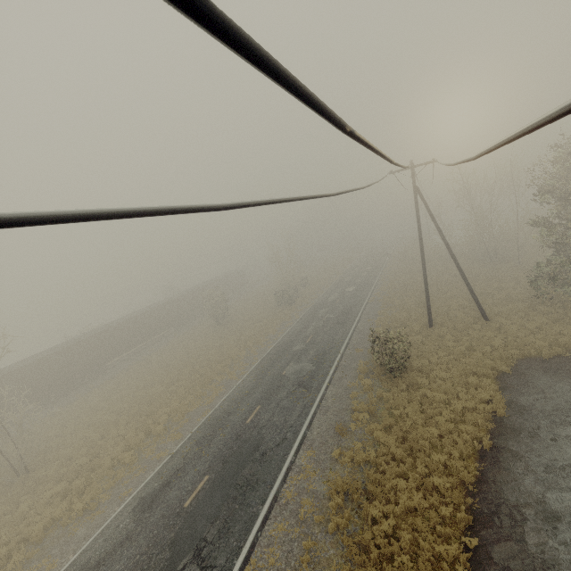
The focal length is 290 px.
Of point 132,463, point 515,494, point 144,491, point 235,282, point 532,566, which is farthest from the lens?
point 235,282

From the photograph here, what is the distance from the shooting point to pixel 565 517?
8.65 metres

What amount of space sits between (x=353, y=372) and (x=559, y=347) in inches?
450

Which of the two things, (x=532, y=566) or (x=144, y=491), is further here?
(x=144, y=491)

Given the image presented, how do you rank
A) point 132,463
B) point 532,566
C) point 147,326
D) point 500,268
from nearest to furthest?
point 532,566, point 132,463, point 500,268, point 147,326

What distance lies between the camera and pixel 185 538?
10828mm

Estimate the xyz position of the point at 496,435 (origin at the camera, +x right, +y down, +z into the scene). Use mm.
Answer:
(8730, 6220, 11812)

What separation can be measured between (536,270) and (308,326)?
18427 mm

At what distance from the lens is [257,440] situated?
14961mm

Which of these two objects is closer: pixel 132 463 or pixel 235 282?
pixel 132 463

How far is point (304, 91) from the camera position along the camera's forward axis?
1371 millimetres

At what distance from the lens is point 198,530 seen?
1100cm

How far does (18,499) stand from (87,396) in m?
13.6

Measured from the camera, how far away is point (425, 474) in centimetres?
1091

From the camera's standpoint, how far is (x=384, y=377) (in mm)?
17109

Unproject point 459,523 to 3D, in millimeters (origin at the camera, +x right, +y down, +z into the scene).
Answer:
(5542, 7593, 9117)

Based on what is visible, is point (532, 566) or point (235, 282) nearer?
point (532, 566)

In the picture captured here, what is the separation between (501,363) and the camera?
1595 centimetres

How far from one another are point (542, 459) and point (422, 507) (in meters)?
4.95

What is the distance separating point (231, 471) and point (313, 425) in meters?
4.60

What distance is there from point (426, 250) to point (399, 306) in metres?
23.1

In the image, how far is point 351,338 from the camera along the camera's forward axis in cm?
2412
